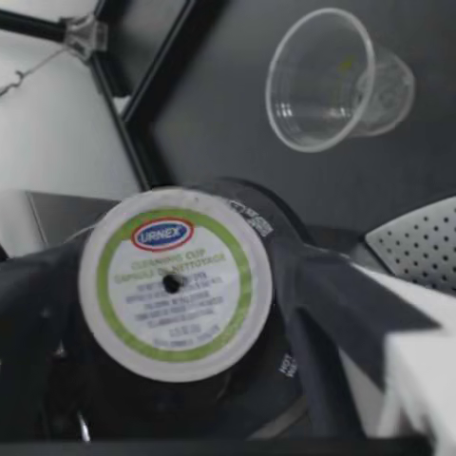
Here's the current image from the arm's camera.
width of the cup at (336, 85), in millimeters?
The physical width of the cup at (336, 85) comes out to 93 mm.
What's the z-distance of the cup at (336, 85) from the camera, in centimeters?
The cup at (336, 85) appears at a camera distance of 45.9 cm.
